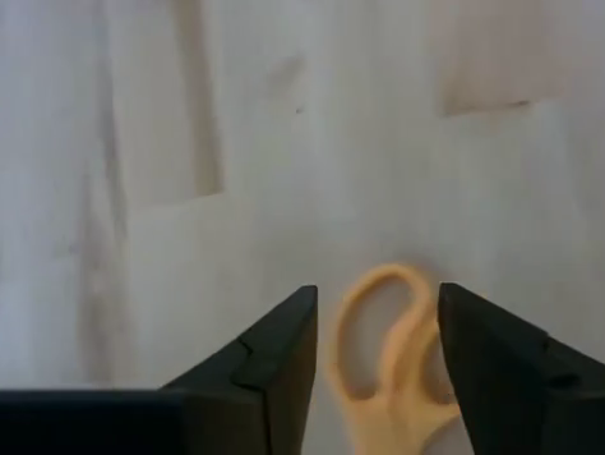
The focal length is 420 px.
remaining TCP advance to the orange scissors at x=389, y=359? Around 2.4 cm forward.
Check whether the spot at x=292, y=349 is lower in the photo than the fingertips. Yes.
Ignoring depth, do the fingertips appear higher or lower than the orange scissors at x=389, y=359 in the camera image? In the camera image, the fingertips appear higher than the orange scissors at x=389, y=359.
